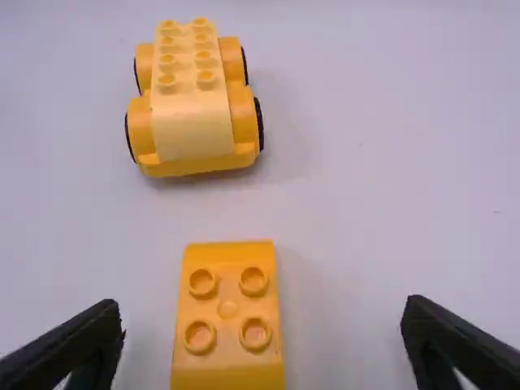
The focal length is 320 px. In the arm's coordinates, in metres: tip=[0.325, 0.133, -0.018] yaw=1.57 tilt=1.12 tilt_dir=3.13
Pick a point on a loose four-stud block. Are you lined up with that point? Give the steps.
Loose four-stud block: pixel (228, 326)
Spot straight below the gripper: (263, 315)
Offset right in the picture ≈ -0.010 m
Offset up in the picture ≈ -0.003 m
Picture right, in the arm's axes = (cos(yaw), sin(yaw)) = (cos(1.57), sin(1.57)) = (0.001, 1.000)
Picture up, in the arm's axes = (-sin(yaw), cos(yaw)) = (-1.000, 0.001)
Move = offset right × picture right + offset up × picture up = -0.010 × (0.001, 1.000) + (-0.003) × (-1.000, 0.001) = (0.003, -0.010) m
Target = tip + move = (0.325, 0.133) + (0.003, -0.010) = (0.328, 0.123) m
Length of the move = √(0.003² + (-0.010)²) = 0.010 m
Lined up (within 0.02 m)? 0.010 < 0.02, so yes
